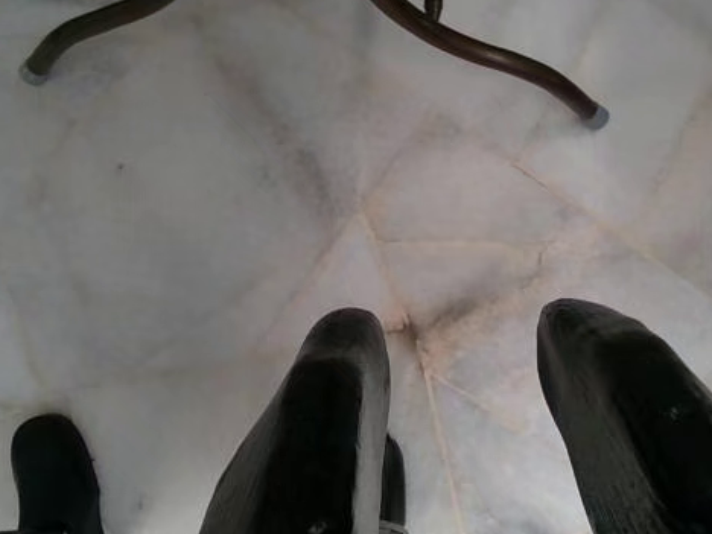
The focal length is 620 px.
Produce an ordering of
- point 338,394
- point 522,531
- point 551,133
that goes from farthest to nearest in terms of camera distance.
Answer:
point 551,133
point 522,531
point 338,394

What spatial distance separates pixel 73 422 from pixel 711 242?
0.703m

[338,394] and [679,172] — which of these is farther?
[679,172]

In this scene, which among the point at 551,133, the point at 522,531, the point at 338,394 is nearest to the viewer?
the point at 338,394

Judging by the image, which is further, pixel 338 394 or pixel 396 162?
pixel 396 162

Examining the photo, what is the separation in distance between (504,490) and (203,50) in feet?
1.907

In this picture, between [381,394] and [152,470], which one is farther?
[152,470]

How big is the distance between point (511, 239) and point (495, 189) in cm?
5.9

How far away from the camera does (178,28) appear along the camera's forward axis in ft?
2.342

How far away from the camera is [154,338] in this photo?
0.655m

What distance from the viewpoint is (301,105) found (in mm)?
689

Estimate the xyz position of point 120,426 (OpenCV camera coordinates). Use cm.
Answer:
(-23.8, 16.2, 64.3)

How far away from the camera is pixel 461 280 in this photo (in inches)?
25.60

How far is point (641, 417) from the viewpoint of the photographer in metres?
0.063

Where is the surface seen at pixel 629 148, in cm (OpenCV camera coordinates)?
(31.0, -13.4, 66.6)

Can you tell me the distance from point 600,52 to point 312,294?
0.435 m

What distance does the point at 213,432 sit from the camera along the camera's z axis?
2.090 ft

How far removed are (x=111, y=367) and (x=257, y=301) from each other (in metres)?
0.163

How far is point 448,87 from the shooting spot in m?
0.684

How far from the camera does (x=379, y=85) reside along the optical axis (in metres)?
0.688

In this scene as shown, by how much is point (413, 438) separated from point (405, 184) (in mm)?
270

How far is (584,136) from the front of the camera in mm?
670

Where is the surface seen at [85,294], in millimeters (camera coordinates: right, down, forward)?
(-283, 29, 666)
